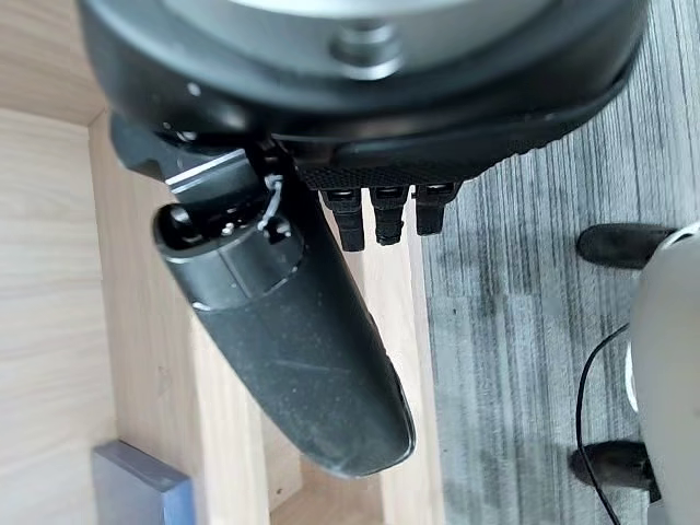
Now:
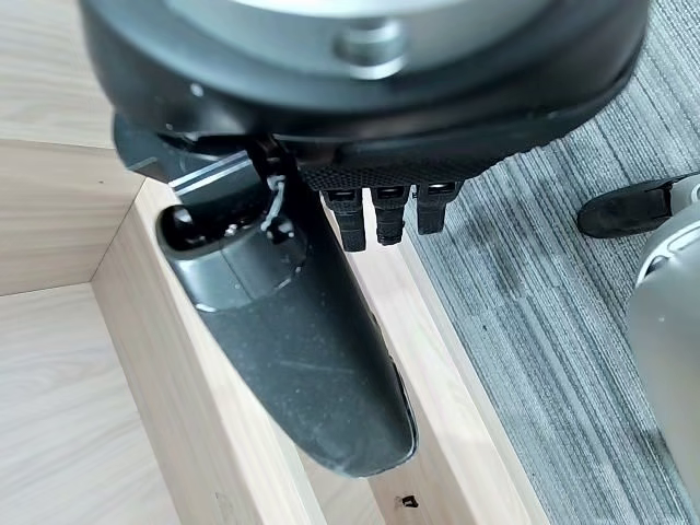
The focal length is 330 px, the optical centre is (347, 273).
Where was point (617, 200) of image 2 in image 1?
[623, 231]
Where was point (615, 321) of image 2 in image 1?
[571, 341]
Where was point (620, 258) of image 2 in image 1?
[600, 287]
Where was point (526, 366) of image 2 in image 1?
[477, 357]
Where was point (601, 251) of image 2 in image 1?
[586, 274]
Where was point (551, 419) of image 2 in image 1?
[480, 408]
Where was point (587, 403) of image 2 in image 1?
[517, 404]
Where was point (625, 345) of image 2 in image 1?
[570, 364]
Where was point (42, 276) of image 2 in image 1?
[36, 89]
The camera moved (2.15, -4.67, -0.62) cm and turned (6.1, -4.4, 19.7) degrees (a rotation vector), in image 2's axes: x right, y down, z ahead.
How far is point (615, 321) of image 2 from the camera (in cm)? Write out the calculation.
In image 1: (571, 341)
Lens distortion: small
With the camera's turn undone = (571, 341) rotated by (-6.1, 4.4, -19.7) degrees = (631, 292)
Disparity in y = 292 - 321 = -29 px
Pixels from centre = 292 - 273 = 19 px
Depth = (focal length * move down - pixels from centre * move ahead) / disparity = (330 * (-4.67) - 19 * (-0.62)) / (-29) = (-1541.1 - (-11.78)) / (-29) = -1529.32 / (-29) = 52.7 cm
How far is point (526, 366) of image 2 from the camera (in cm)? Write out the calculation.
In image 1: (477, 357)
Lens distortion: small
With the camera's turn undone = (477, 357) rotated by (-6.1, 4.4, -19.7) degrees = (539, 342)
Disparity in y = 342 - 366 = -24 px
Pixels from centre = 342 - 273 = 69 px
Depth = (focal length * move down - pixels from centre * move ahead) / disparity = (330 * (-4.67) - 69 * (-0.62)) / (-24) = (-1541.1 - (-42.78)) / (-24) = -1498.32 / (-24) = 62.4 cm
